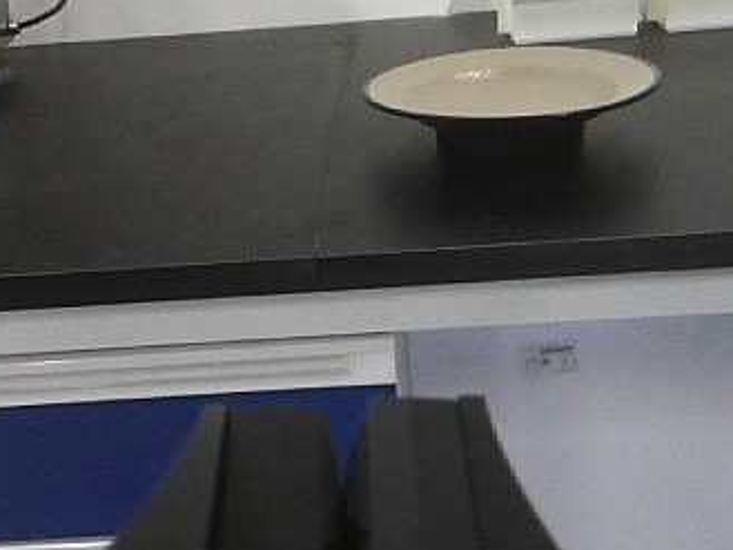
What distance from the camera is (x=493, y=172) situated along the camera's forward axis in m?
0.789

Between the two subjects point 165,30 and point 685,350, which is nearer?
point 685,350

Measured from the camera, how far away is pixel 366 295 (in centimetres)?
68.7

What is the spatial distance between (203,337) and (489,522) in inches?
24.61

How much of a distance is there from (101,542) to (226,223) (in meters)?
0.243

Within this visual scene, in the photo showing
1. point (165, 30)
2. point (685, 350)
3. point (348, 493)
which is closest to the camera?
point (348, 493)

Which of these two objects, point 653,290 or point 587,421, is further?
point 587,421

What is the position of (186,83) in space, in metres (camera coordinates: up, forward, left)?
(0.197, 1.113, 0.185)

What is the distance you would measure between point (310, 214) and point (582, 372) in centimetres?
48.4

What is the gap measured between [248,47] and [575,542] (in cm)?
66.1

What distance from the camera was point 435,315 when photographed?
2.277 ft

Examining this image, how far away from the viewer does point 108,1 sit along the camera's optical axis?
4.443 feet

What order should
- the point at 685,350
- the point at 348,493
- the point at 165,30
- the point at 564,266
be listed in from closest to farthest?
the point at 348,493, the point at 564,266, the point at 685,350, the point at 165,30

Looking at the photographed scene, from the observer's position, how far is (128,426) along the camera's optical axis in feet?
2.435

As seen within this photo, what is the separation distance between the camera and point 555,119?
29.25 inches

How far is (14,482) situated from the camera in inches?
29.99

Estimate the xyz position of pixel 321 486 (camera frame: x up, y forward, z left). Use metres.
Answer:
(-0.020, 0.103, 0.004)

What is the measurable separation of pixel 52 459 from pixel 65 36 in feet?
2.536

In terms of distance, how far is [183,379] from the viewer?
2.387 feet

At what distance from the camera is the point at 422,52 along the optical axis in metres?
1.159

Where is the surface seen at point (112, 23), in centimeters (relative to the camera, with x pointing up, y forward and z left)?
(32.0, 136.6, 32.2)

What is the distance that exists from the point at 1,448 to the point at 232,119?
1.190ft

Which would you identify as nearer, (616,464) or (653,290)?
(653,290)
